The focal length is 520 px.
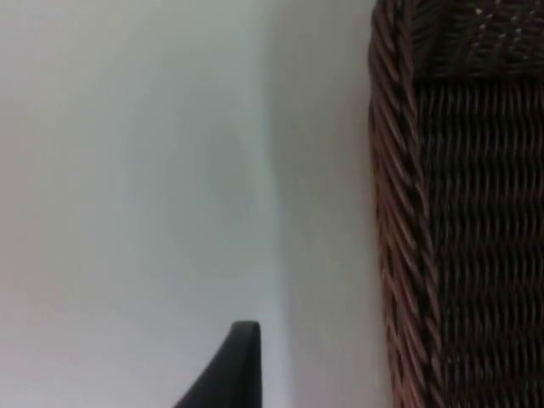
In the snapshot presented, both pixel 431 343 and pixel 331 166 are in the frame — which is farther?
pixel 331 166

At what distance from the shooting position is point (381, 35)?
0.209 metres

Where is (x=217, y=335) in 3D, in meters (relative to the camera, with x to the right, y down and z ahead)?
(-0.027, 0.056, 0.241)

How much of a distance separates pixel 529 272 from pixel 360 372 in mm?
106

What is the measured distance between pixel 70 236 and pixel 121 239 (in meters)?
0.021

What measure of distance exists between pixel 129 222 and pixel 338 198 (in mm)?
103

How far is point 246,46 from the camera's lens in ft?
0.852

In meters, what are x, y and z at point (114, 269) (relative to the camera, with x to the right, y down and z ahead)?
(-0.071, 0.025, 0.232)

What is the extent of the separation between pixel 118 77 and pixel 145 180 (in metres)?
0.049

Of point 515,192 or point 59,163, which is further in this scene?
point 515,192

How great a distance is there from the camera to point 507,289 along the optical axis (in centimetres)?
27.6

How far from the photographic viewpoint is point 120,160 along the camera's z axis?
23.8 centimetres

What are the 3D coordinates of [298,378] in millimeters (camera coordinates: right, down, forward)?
(11, 79, 250)

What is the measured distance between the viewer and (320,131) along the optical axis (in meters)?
0.266

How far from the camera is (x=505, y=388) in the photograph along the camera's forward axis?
0.888 feet

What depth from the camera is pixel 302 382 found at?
9.86 inches

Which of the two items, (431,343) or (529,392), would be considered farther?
(529,392)

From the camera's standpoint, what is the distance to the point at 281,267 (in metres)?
0.253

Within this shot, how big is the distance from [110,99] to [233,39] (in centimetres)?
6.7

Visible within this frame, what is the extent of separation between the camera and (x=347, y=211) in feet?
0.870

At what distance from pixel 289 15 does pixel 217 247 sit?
124 mm
